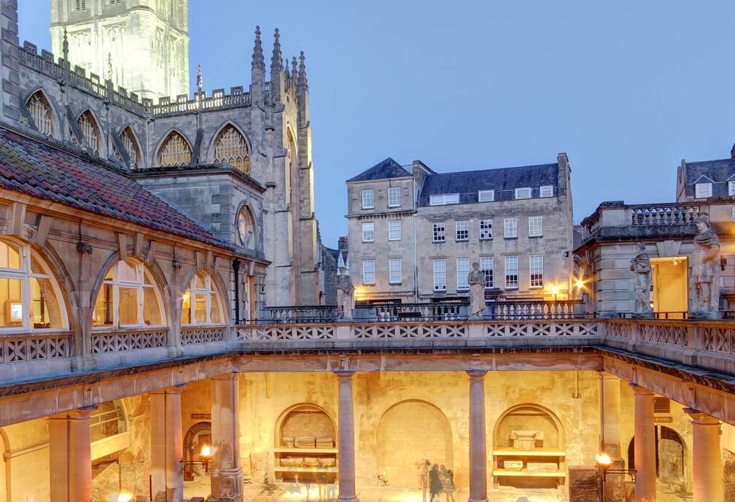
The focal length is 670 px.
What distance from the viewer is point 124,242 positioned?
17.0 meters

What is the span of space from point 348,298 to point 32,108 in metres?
25.4

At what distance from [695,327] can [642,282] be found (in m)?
7.37

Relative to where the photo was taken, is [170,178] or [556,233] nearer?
[170,178]

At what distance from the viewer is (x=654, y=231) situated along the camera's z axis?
2325cm

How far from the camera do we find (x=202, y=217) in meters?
28.3

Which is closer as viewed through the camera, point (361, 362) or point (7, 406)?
point (7, 406)

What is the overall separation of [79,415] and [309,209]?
42.6 meters

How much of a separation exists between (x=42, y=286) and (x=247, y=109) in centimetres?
3667

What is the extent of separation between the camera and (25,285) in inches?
528

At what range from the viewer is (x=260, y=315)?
31.4 m

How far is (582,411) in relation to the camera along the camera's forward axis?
2715cm

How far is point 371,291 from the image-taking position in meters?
52.2

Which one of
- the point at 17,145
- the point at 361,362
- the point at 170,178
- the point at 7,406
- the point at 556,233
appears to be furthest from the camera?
the point at 556,233

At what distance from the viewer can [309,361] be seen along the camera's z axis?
2427 centimetres

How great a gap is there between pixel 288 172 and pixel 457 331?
29.7 meters

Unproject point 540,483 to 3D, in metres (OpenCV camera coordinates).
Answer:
(7.12, 9.70, 27.21)

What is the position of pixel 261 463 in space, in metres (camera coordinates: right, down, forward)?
(-4.68, 9.31, 28.08)

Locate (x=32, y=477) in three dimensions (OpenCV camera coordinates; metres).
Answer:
(-10.64, 7.18, 19.88)

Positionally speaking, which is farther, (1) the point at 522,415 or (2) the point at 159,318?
(1) the point at 522,415

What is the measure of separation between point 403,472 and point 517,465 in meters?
4.80

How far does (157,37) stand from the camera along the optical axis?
248 ft

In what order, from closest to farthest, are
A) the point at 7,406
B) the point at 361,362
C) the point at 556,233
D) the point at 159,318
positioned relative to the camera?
the point at 7,406, the point at 159,318, the point at 361,362, the point at 556,233
